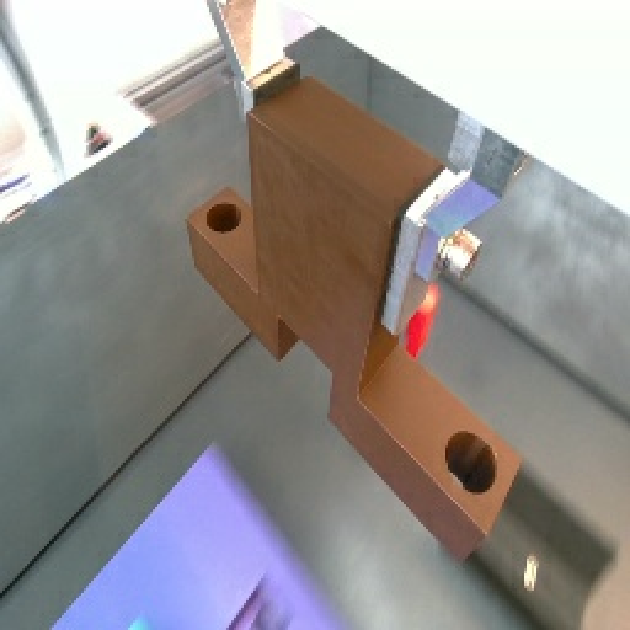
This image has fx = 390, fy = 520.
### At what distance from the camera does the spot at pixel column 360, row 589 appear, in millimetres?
351 millimetres

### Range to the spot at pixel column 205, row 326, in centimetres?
44.9 centimetres

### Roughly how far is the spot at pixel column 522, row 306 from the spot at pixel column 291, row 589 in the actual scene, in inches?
14.7 inches

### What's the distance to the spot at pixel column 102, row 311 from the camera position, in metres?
0.391 metres

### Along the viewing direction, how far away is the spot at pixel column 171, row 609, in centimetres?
29.6 centimetres

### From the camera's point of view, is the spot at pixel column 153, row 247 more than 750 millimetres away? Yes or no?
No

